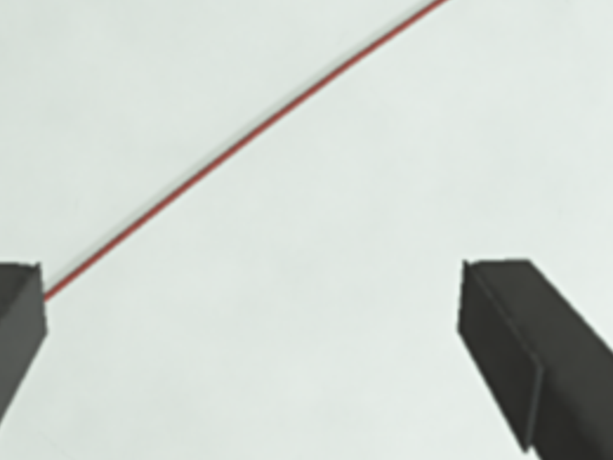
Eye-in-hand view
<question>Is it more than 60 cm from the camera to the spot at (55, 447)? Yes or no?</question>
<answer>no</answer>
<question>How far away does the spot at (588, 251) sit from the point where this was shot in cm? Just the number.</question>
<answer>31.6</answer>
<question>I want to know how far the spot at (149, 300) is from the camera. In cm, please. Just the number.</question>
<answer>28.6</answer>
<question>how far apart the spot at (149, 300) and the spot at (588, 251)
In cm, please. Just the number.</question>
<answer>17.8</answer>
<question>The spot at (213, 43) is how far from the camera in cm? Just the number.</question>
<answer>28.3</answer>
